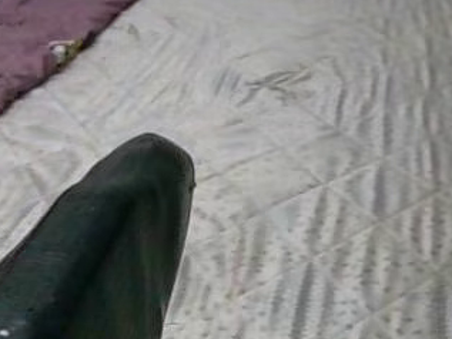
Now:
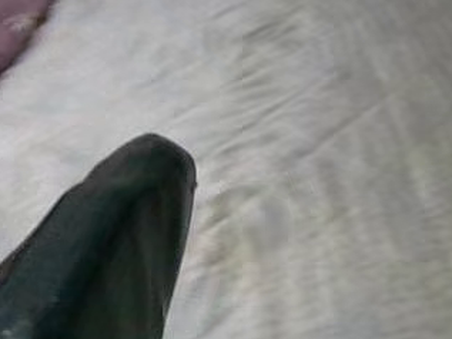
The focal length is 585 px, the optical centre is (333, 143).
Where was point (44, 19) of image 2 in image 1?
[89, 44]
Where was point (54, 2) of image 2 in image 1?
[106, 28]
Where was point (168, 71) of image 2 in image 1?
[170, 108]
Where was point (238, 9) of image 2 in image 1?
[267, 52]
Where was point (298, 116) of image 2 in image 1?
[271, 171]
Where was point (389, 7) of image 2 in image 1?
[421, 65]
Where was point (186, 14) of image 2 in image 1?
[215, 53]
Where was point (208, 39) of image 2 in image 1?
[224, 79]
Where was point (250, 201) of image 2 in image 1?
hidden
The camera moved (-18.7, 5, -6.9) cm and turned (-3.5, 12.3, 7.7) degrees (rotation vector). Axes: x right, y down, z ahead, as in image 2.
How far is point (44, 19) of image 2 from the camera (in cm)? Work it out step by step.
Match in image 1: (89, 44)
Lens distortion: small
Corrected for the turn = (89, 44) rotated by (3.5, -12.3, -7.7) degrees = (-96, 39)
Parallax in x = -96 - 44 = -140 px
Pixels from centre = -96 - 333 = -429 px
Depth = (focal length * move right - pixels from centre * move ahead) / parallax = (585 * (-18.7) - (-429) * (-6.9)) / (-140) = (-10939.5 - 2960.1) / (-140) = -13899.6 / (-140) = 99.3 cm
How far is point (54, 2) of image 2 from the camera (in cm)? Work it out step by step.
Match in image 1: (106, 28)
Lens distortion: small
Corrected for the turn = (106, 28) rotated by (3.5, -12.3, -7.7) degrees = (-77, 19)
Parallax in x = -77 - 54 = -131 px
Pixels from centre = -77 - 333 = -410 px
Depth = (focal length * move right - pixels from centre * move ahead) / parallax = (585 * (-18.7) - (-410) * (-6.9)) / (-131) = (-10939.5 - 2829) / (-131) = -13768.5 / (-131) = 105.1 cm
